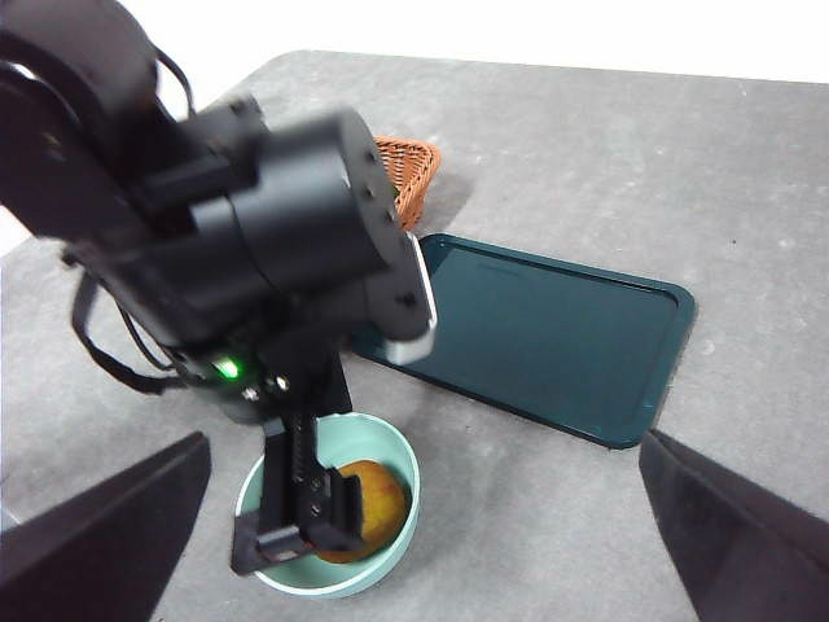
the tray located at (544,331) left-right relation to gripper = right
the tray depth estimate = 49 centimetres
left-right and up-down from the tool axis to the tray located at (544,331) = right: 10 centimetres and down: 12 centimetres
